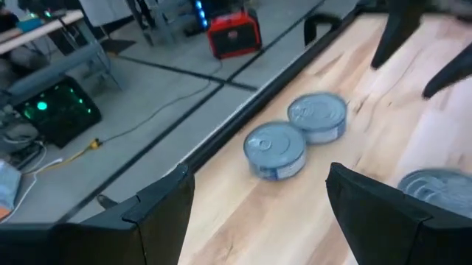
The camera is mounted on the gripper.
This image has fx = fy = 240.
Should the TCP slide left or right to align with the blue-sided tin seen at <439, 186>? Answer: right
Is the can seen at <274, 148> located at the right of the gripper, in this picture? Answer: yes
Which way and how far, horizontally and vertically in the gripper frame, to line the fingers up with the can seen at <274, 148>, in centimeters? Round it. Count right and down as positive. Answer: [4, 8]
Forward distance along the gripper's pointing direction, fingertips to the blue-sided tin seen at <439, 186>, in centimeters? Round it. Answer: 11
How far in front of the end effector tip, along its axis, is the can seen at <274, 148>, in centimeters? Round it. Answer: 21
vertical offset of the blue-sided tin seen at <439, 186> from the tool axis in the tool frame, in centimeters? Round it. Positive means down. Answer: 8
